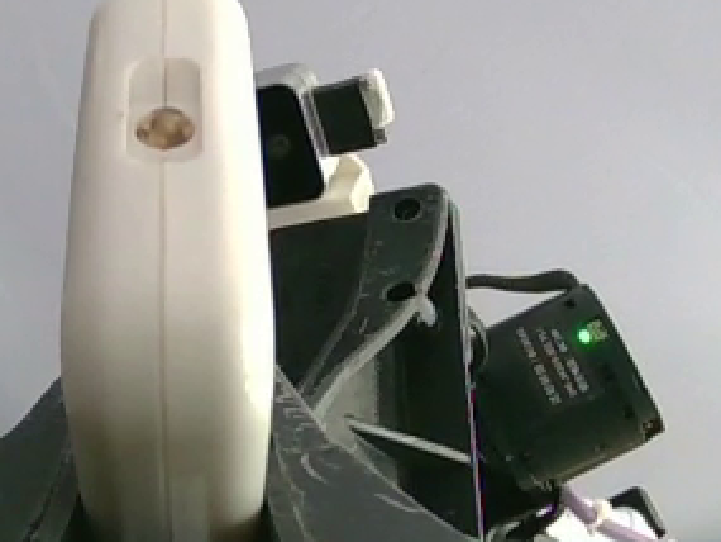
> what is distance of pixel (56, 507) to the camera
~85mm
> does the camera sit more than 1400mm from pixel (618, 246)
No
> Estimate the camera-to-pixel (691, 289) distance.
~850mm
